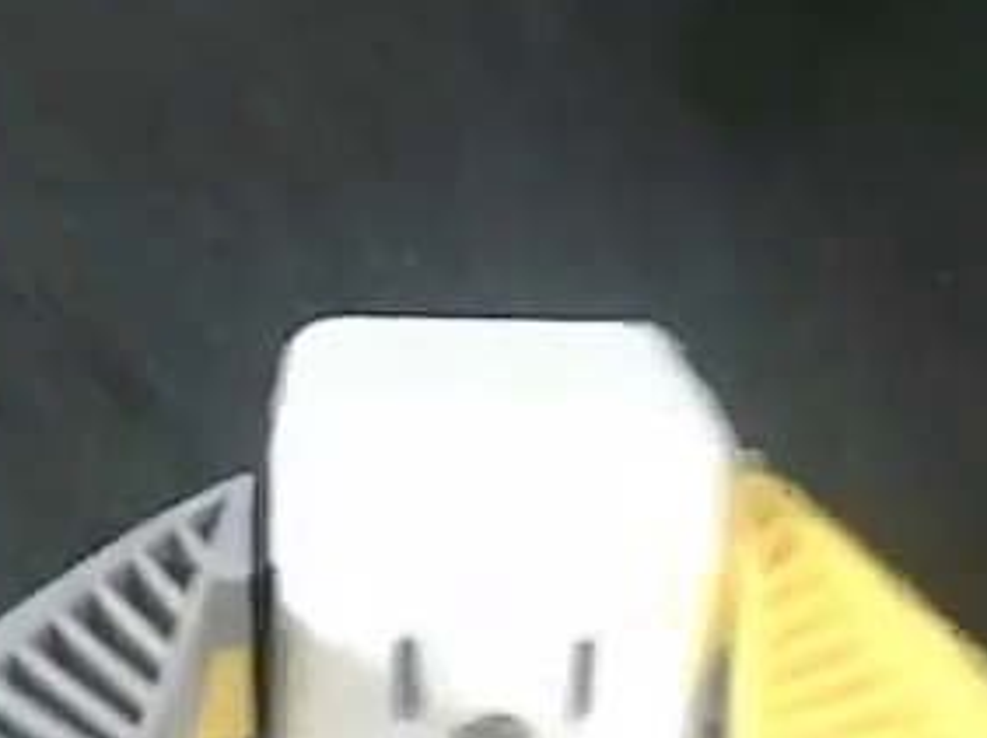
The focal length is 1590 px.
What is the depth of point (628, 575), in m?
0.11
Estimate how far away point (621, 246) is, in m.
0.25
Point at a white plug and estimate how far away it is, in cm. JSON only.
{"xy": [495, 494], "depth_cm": 11.2}
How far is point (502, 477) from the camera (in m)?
0.11
